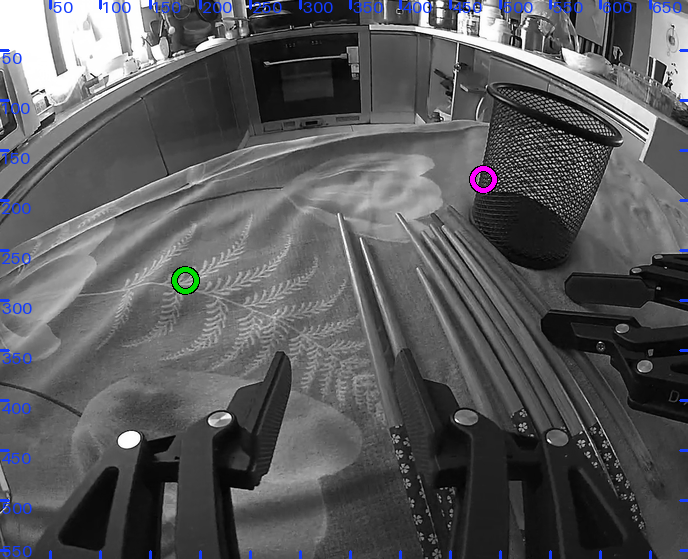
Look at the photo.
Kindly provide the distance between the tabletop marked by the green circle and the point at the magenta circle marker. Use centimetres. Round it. Straight line: 20 centimetres.
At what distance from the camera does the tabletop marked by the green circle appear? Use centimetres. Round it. Somewhere near 18 centimetres.
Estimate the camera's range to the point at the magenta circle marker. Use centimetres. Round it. About 19 centimetres from the camera.
